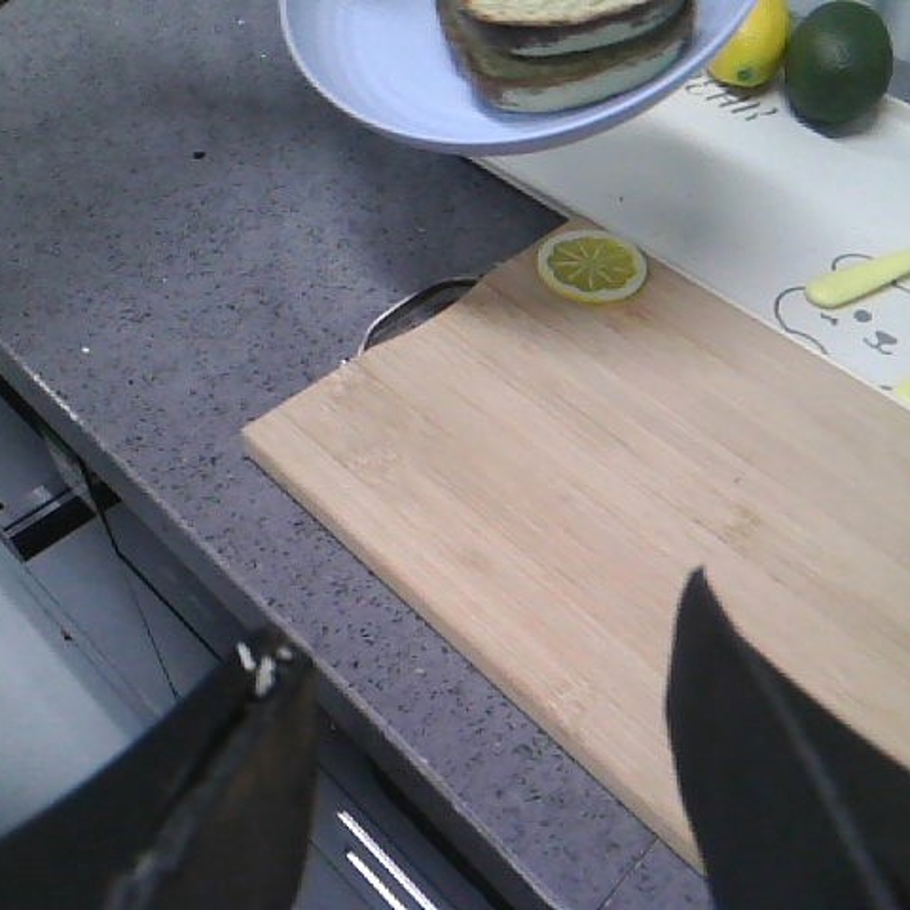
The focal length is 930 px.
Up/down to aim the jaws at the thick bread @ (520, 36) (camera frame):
up
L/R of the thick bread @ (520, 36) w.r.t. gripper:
right
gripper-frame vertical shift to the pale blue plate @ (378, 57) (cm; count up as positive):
8.2
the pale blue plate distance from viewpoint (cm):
46.1
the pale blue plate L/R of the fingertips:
left
